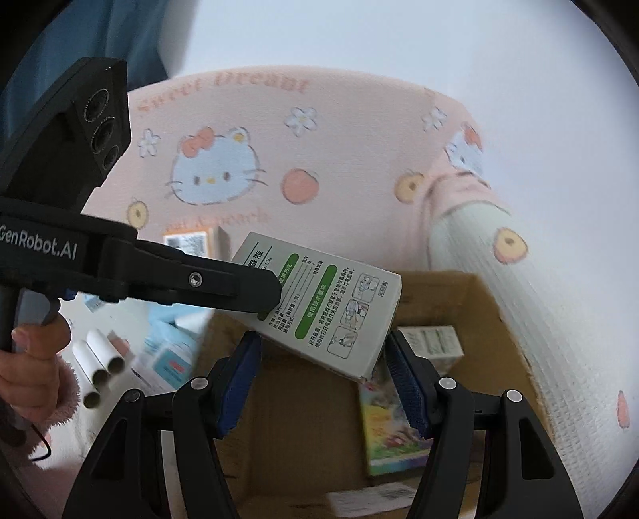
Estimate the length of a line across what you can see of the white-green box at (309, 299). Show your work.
Physical size ~ 5.2 cm
Opposite edges: (293, 352), (324, 253)
Size in pixels = sqrt((324 - 293)**2 + (352 - 253)**2) = 104 px
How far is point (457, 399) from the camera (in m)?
0.065
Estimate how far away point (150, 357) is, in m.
0.318
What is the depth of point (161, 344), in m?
0.336
